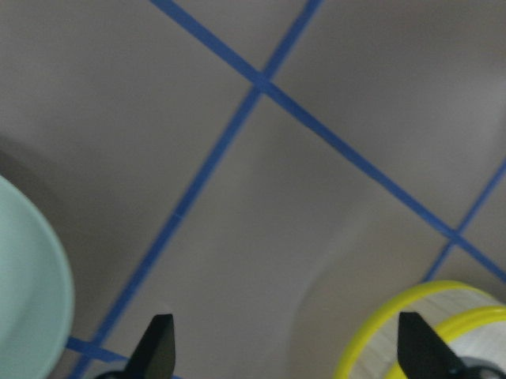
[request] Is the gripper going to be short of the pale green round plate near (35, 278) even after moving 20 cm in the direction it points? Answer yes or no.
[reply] No
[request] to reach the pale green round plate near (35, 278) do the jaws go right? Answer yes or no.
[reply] No
